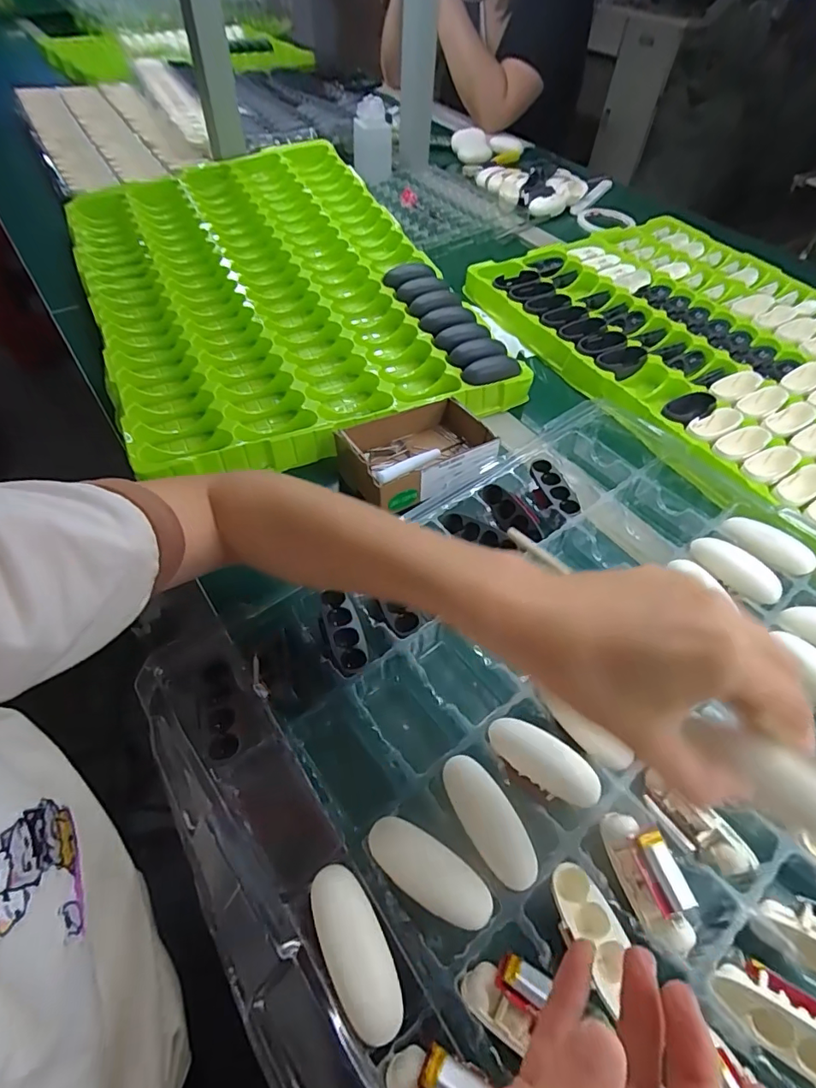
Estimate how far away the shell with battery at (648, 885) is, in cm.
25.6
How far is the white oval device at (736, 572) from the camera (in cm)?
36.7
